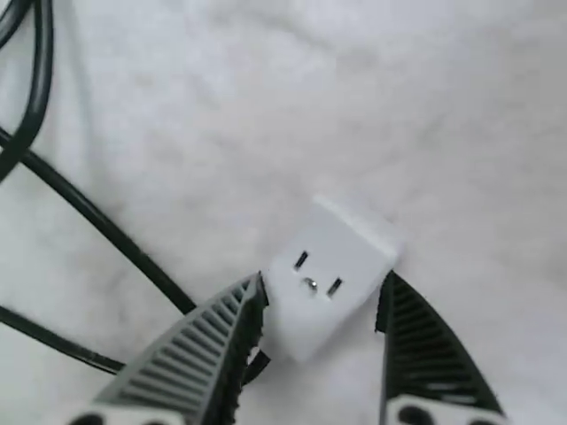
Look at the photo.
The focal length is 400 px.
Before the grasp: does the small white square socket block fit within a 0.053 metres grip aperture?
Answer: Yes.
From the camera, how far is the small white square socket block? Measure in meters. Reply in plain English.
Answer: The camera depth at the small white square socket block is 0.13 metres.
